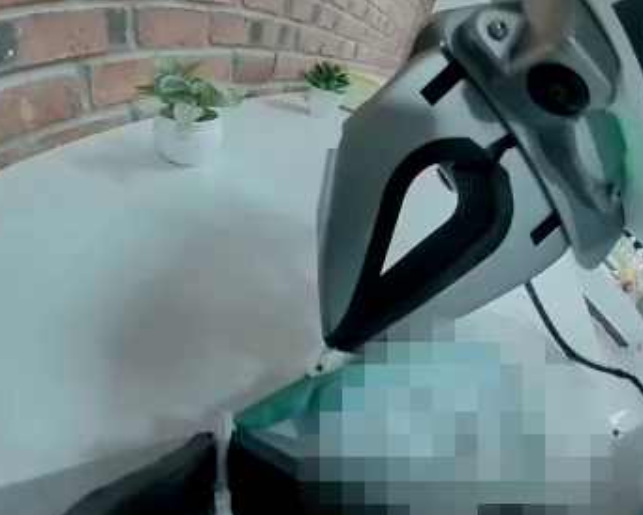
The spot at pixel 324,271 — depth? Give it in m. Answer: approx. 0.113 m
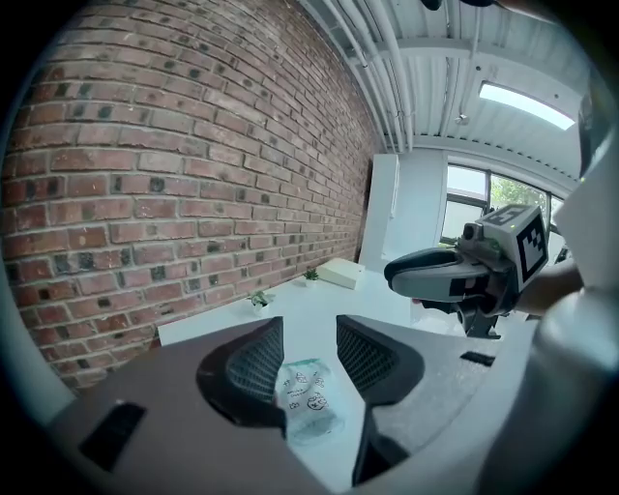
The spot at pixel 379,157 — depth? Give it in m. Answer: approx. 1.384 m
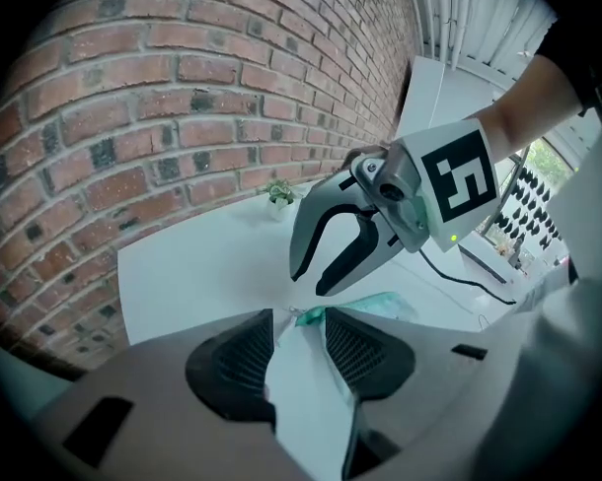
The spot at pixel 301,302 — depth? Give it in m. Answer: approx. 0.189 m
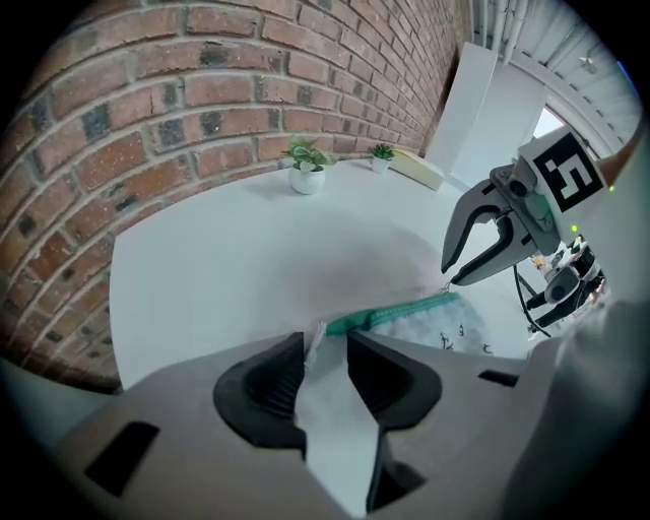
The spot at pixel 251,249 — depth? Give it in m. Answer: approx. 0.161 m
